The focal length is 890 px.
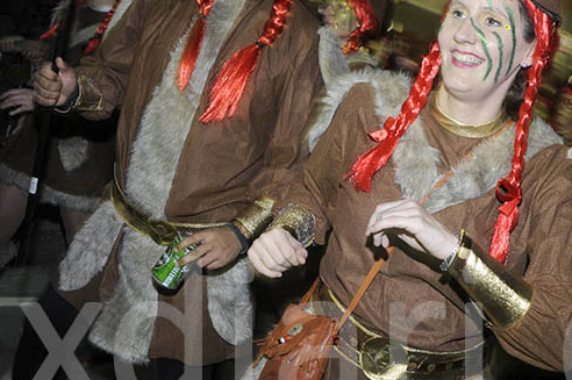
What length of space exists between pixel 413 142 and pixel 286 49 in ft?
3.27

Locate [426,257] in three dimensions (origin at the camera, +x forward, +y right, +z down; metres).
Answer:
(2.45, 0.39, 0.19)

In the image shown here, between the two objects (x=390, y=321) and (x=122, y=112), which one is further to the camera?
(x=122, y=112)

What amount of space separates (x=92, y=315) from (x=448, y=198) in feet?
5.46

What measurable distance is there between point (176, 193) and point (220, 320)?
0.52m

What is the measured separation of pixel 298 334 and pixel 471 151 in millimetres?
737

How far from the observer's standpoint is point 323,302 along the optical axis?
2.76m

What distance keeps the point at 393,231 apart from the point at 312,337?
46 centimetres

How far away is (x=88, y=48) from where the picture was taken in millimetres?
4597

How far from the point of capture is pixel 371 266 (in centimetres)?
262

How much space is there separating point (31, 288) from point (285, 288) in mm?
1705

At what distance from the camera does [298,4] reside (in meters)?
3.65

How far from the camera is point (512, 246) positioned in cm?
252

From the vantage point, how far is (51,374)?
3.69 meters

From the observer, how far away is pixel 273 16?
3.51 meters

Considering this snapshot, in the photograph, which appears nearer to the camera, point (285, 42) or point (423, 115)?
point (423, 115)

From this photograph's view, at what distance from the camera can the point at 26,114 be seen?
213 inches

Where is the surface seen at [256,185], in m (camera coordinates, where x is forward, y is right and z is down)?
(3.34, -0.11, -0.02)

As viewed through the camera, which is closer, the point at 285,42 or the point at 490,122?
the point at 490,122

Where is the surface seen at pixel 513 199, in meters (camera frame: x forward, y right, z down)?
(2.47, 0.64, 0.03)

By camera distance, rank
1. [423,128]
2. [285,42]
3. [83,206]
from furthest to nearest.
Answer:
[83,206] > [285,42] > [423,128]

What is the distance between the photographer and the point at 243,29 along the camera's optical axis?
350 centimetres

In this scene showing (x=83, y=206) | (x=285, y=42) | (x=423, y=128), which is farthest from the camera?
(x=83, y=206)
